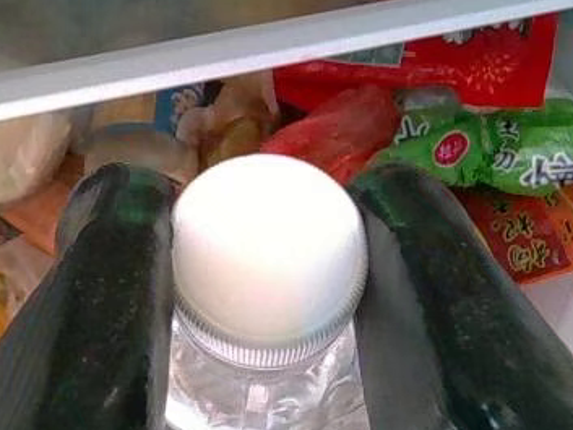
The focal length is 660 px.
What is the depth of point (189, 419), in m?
0.106
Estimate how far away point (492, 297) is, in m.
0.066
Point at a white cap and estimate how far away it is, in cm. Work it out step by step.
Pixel: (270, 239)
Opposite edges: (269, 154), (269, 367)
Size in pixels = 367 − 154 = 213 px
Real size ≈ 3.0 cm
Distance from the camera = focal length × real size ÷ size in pixels = 660 × 3.0 ÷ 213 = 9.3 cm
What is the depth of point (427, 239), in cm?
7.6
